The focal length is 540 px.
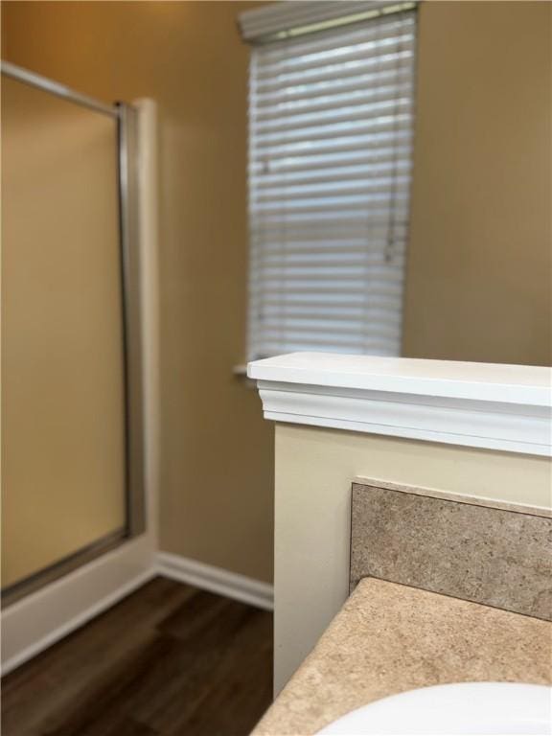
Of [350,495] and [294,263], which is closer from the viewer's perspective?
[350,495]

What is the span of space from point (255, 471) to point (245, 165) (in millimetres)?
1059

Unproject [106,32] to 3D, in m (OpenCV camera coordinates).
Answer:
(-0.64, -1.26, 2.02)

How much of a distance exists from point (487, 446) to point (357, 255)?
1.21m

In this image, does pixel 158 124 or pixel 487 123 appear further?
pixel 158 124

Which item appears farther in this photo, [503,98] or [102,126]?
[102,126]

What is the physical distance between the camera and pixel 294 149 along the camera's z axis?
1744 millimetres

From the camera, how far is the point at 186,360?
2021 millimetres

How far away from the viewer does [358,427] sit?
0.63m

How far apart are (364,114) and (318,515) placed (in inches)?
53.1

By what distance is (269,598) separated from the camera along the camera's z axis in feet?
6.29

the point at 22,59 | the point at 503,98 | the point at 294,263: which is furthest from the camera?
the point at 22,59

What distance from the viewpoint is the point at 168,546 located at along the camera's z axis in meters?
2.15

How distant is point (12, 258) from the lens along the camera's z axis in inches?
62.2

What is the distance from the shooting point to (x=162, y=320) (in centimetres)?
206

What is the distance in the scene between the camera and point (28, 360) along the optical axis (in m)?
1.67

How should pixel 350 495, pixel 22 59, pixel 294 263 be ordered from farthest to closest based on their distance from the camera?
pixel 22 59, pixel 294 263, pixel 350 495

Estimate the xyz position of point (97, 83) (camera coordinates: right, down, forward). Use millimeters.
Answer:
(-691, -1099, 2078)

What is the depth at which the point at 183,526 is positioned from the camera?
82.9 inches

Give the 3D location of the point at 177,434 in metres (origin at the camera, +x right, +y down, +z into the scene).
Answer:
(-0.38, 0.26, 2.08)

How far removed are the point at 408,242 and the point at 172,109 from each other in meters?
1.00

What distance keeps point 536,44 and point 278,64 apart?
78 cm

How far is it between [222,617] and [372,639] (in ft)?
4.90
